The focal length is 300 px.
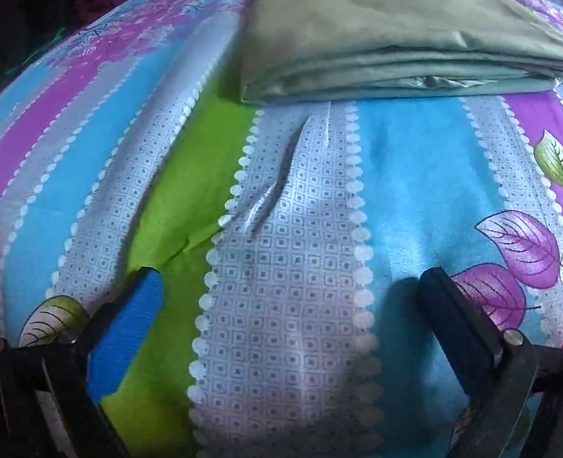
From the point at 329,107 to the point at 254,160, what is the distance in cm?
5.6

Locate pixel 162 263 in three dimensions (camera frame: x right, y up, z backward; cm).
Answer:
(-4.8, -1.5, -11.5)

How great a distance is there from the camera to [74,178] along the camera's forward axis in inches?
5.57

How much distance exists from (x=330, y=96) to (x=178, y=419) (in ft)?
0.565

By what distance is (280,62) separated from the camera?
0.487 ft

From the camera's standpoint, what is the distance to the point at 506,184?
0.399 feet

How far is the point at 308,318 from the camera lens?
103mm

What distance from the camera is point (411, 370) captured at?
8.9cm

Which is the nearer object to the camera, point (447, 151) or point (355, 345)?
point (355, 345)

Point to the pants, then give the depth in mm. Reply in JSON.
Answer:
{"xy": [393, 40], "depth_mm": 136}

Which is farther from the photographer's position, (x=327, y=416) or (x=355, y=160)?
(x=355, y=160)

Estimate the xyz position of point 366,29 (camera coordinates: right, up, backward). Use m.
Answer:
(0.056, 0.129, -0.160)

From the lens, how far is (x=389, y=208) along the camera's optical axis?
0.123 metres

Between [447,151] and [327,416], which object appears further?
[447,151]

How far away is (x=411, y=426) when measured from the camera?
7.8 centimetres

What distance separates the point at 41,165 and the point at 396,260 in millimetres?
213

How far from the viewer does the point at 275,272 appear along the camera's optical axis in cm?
11.3
